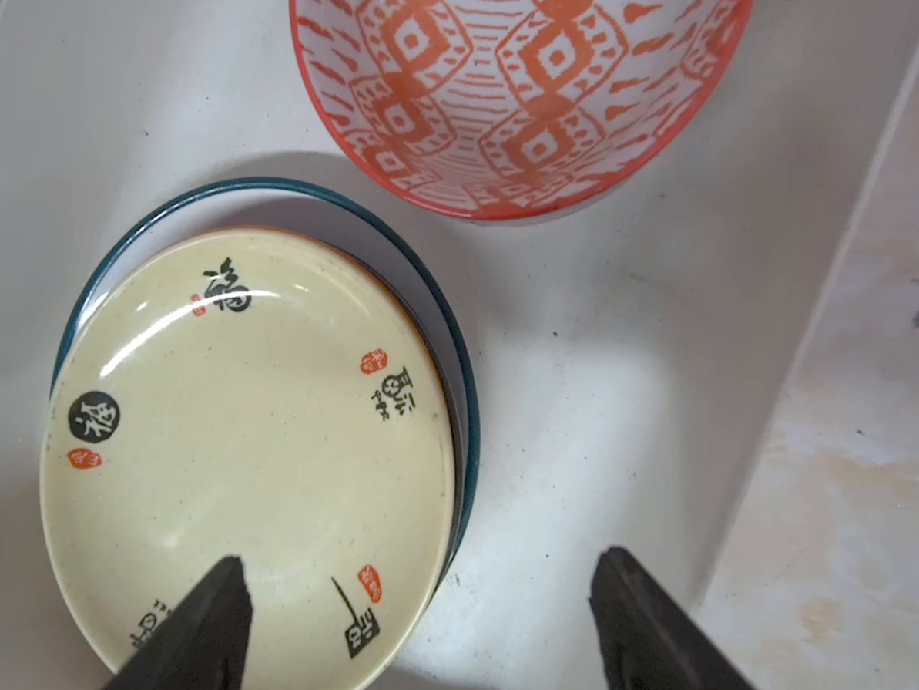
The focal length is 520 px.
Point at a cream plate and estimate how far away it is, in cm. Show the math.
Pixel: (249, 430)
Edges: (58, 378), (441, 566)
Apparent size = sqrt((441 - 58)^2 + (566 - 378)^2) = 427 px
True size ≈ 15.5 cm
Depth = focal length * true size / apparent size = 520 * 15.5 / 427 = 18.9 cm
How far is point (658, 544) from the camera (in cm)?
19.1
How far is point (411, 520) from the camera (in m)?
0.171
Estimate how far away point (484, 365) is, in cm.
20.8
